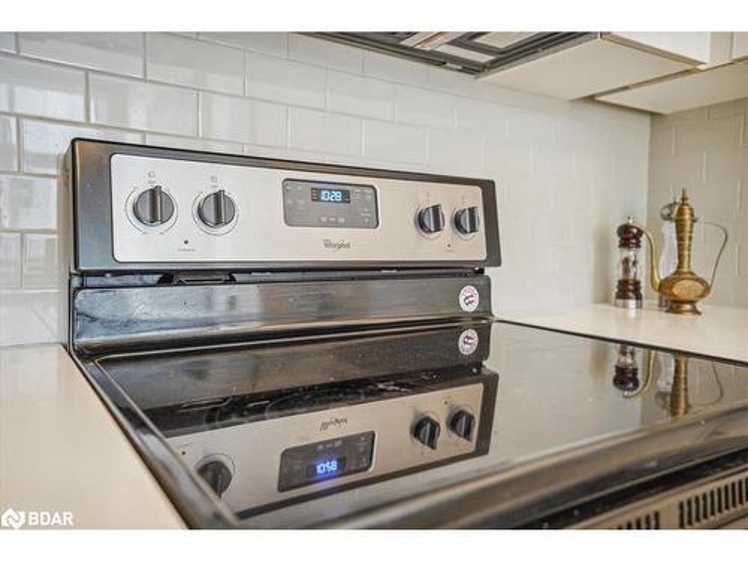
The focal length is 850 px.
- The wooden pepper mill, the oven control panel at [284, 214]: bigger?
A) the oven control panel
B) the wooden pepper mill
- A)
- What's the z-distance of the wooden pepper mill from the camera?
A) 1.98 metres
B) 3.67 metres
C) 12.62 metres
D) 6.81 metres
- A)
